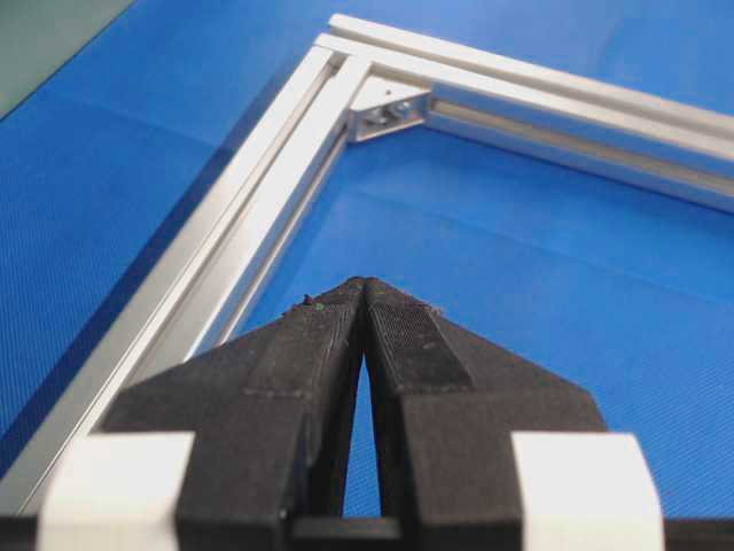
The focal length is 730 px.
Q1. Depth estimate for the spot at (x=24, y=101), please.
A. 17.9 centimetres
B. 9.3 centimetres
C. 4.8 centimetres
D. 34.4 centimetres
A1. D.

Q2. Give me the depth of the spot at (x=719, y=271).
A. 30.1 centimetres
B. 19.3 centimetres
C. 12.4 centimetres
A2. A.

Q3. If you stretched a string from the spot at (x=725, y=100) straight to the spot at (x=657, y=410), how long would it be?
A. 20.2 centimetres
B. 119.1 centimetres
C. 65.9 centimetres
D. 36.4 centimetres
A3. A.

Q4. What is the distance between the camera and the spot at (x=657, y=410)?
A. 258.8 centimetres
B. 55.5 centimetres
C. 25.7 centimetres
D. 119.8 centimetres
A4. C.

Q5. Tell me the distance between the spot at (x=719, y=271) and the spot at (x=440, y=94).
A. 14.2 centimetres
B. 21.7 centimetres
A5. A.

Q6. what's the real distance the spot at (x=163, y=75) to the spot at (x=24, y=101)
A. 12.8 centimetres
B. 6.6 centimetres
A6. B.

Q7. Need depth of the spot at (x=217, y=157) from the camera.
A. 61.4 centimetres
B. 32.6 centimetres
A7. B.

